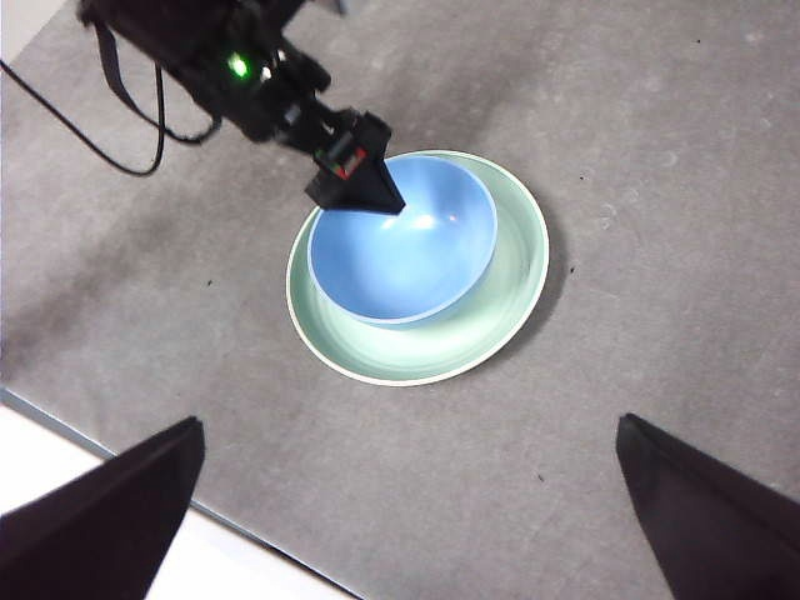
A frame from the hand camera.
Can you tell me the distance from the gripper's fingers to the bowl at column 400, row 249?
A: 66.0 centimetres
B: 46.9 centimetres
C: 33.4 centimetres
C

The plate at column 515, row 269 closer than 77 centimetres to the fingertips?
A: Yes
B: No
A

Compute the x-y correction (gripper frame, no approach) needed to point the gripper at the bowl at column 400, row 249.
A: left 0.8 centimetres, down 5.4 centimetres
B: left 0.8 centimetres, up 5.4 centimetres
A

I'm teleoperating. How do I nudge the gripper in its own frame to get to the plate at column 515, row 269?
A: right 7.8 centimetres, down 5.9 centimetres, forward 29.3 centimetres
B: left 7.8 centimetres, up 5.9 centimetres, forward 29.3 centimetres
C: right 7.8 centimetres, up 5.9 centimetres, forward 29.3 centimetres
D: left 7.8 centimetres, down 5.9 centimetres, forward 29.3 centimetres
A

